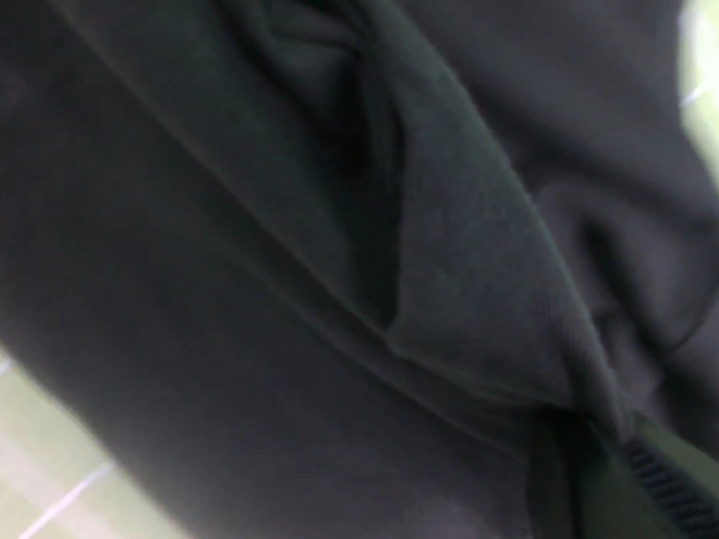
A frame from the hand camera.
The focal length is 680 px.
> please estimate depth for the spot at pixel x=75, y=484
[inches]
~8.9 inches
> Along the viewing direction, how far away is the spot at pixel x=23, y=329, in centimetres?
~20.7 centimetres
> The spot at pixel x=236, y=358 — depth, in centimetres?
~21.6 centimetres
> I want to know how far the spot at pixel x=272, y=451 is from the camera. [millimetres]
~223 millimetres
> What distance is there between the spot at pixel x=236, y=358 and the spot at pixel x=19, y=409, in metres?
~0.071 metres
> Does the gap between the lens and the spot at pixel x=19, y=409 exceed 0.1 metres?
yes
